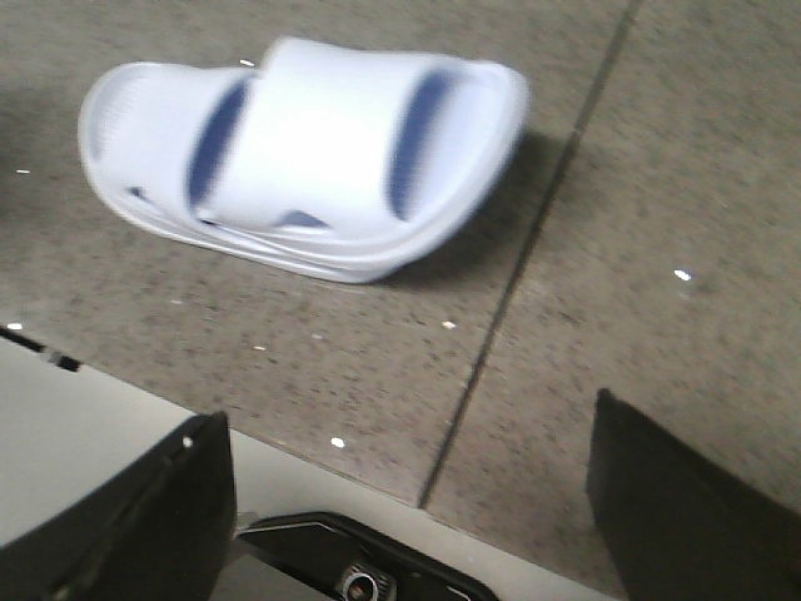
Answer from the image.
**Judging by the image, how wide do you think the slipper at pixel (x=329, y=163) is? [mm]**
117 millimetres.

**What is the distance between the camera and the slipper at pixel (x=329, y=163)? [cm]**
26.4 centimetres.

